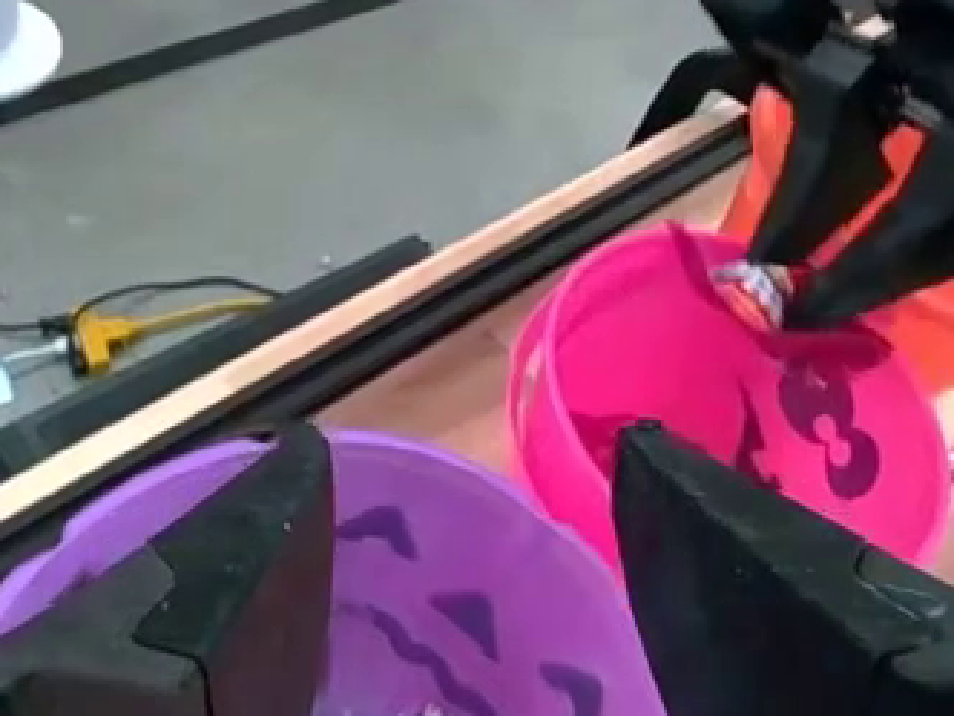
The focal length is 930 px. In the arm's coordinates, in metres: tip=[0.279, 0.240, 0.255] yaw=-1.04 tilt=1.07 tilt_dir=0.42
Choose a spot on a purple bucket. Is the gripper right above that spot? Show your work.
Purple bucket: at (415, 611)
Where the gripper would land: below the picture
Error right in the picture ≈ 0.036 m
Error up in the picture ≈ 0.063 m
Picture right, in the arm's axes = (cos(yaw), sin(yaw)) = (cos(-1.04), sin(-1.04)) = (0.506, -0.862)
Picture up, in the arm's axes = (-sin(yaw), cos(yaw)) = (0.862, 0.506)
Move = error right × picture right + error up × picture up = 0.036 × (0.506, -0.862) + 0.063 × (0.862, 0.506) = (0.073, 0.001) m
Goal = tip + move = (0.279, 0.240) + (0.073, 0.001) = (0.352, 0.241) m
Length of the move = √(0.073² + 0.001²) = 0.073 m
Lined up (within 0.02 m)? 0.073 ≥ 0.02, so no
